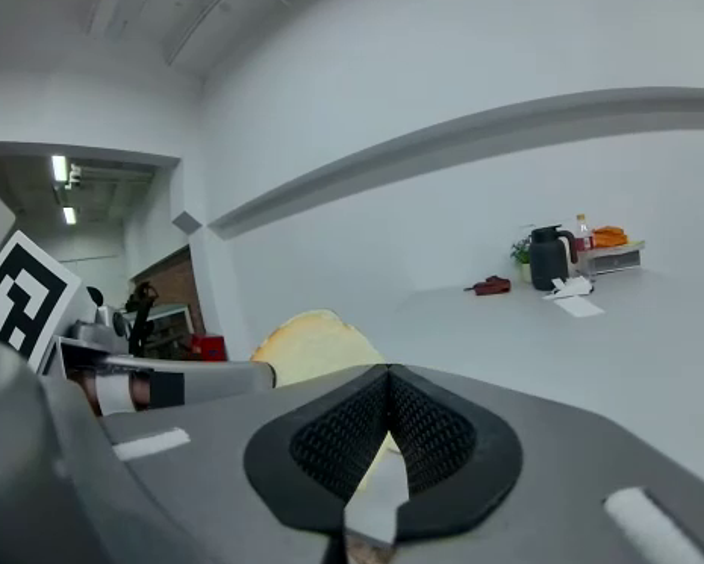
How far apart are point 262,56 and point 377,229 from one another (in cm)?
159.6

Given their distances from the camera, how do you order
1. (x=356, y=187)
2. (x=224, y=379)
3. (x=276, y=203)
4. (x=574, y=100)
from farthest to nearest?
(x=276, y=203) → (x=356, y=187) → (x=574, y=100) → (x=224, y=379)

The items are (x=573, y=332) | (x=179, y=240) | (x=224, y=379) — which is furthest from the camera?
(x=179, y=240)

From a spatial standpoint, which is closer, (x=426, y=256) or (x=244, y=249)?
(x=426, y=256)

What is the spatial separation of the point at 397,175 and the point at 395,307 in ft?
2.192

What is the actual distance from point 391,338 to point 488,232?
64.1 centimetres

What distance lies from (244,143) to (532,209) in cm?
179.1

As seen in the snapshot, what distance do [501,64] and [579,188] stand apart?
0.617m

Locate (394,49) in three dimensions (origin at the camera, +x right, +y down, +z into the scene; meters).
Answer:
(0.159, -1.102, 0.746)

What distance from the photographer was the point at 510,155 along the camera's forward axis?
0.724 m

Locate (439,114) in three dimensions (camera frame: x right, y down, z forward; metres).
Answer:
(0.342, -0.679, 0.730)

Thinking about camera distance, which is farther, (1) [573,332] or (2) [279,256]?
(2) [279,256]

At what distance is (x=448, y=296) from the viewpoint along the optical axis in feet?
2.855

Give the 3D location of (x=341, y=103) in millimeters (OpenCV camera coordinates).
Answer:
(-84, -888, 953)

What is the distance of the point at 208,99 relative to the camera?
1.611 metres

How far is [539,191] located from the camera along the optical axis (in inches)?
27.50

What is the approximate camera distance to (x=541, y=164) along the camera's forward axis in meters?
0.665

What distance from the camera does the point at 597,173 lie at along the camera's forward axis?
539mm

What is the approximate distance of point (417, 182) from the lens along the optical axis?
3.192ft

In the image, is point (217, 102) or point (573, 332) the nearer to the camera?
point (573, 332)

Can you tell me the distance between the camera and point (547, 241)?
57.5cm

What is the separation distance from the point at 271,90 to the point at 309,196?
0.796 meters

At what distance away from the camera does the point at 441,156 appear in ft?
2.902
